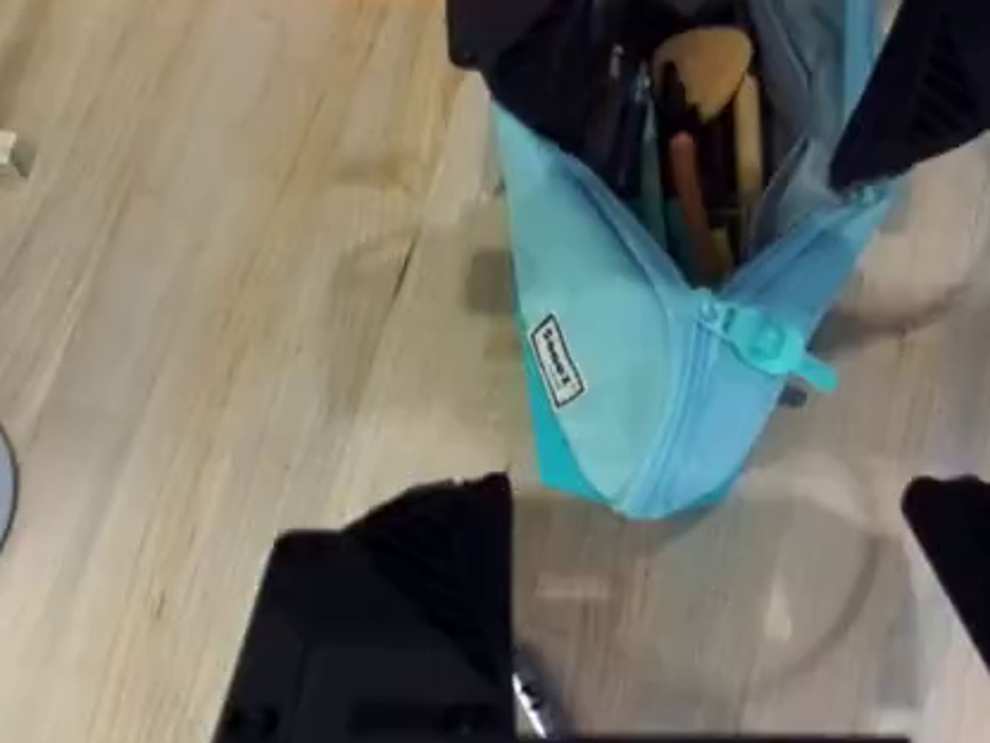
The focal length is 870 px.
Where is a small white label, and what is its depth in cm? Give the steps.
Position in the image: (550, 348)
Edges: (542, 323), (571, 401)
Apparent size = sqrt((571 - 542)^2 + (401 - 323)^2) = 83 px
True size ≈ 3.1 cm
Depth = focal length * true size / apparent size = 870 * 3.1 / 83 = 32.5 cm
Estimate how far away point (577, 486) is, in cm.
33.0
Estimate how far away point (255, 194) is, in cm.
39.3
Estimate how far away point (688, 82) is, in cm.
35.1
